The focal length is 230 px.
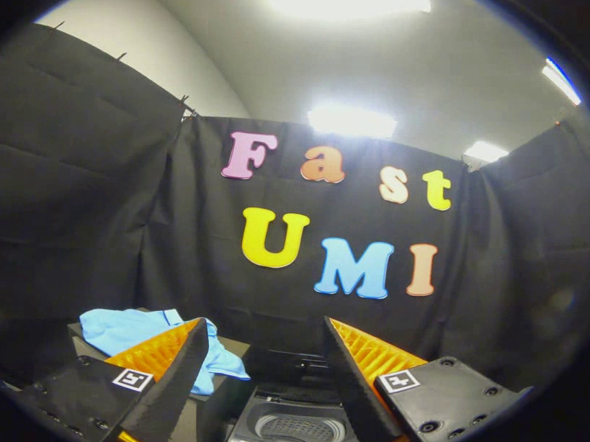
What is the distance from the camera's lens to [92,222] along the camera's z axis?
2.302ft

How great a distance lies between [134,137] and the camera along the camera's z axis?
0.845 meters

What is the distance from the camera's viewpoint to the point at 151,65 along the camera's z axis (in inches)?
38.26

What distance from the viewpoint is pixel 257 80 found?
2010mm

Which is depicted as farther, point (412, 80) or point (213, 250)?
point (412, 80)

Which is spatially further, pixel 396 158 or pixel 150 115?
pixel 396 158

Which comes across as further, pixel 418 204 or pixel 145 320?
pixel 418 204

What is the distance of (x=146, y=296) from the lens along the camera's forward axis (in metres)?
0.940

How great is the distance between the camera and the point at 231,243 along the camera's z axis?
1090mm

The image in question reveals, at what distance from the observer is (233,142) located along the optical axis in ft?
3.904

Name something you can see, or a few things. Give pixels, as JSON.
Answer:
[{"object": "perforated drum", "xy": [300, 428]}, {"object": "dark box", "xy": [197, 421]}]

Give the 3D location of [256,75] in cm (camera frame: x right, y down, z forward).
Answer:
(-35.8, -174.8, 192.9)

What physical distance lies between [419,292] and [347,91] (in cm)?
217.7

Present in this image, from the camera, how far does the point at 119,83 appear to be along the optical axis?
2.068 ft

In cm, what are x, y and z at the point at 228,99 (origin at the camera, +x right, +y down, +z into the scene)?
(-68.2, -150.0, 208.7)

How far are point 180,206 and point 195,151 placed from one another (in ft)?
1.217

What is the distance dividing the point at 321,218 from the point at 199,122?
944 millimetres

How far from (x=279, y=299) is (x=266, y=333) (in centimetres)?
21.8
